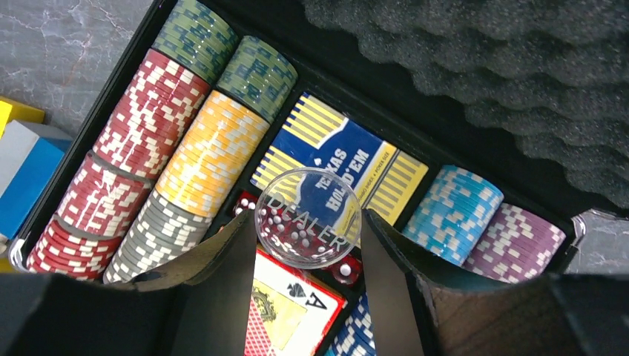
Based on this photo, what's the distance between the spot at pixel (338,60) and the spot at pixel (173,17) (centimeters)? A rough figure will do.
Approximately 10 centimetres
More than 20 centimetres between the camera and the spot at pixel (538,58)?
No
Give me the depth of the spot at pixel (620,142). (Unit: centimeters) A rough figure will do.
Approximately 14 centimetres
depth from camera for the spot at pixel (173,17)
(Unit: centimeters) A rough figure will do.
Approximately 18 centimetres
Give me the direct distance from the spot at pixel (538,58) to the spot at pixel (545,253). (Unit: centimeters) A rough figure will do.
Approximately 11 centimetres
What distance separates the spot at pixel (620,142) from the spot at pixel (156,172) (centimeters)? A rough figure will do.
Approximately 24 centimetres
